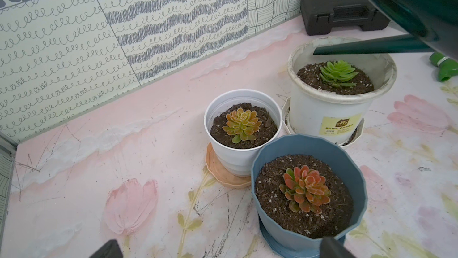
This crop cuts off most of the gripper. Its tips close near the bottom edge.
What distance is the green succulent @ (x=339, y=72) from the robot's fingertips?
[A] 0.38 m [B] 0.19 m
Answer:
A
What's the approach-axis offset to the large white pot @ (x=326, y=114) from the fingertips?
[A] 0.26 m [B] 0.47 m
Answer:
A
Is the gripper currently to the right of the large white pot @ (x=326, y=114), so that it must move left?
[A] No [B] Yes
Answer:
A
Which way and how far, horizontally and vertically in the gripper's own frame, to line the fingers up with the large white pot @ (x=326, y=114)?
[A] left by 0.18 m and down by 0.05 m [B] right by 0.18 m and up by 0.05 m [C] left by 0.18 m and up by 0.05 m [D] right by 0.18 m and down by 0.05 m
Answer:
D
